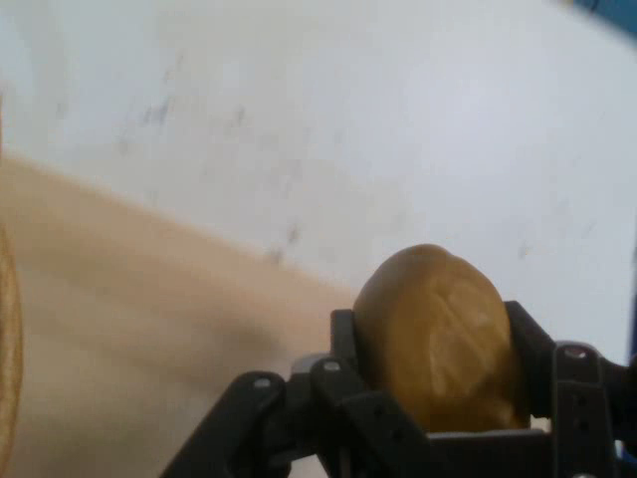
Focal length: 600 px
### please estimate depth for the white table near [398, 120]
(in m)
0.370 meters

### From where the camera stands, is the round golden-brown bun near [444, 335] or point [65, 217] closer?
the round golden-brown bun near [444, 335]

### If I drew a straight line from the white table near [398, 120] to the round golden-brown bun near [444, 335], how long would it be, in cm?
23.7 centimeters

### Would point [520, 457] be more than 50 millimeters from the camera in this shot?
yep

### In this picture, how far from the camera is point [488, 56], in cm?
41.8 centimeters

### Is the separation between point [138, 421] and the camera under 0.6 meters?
yep

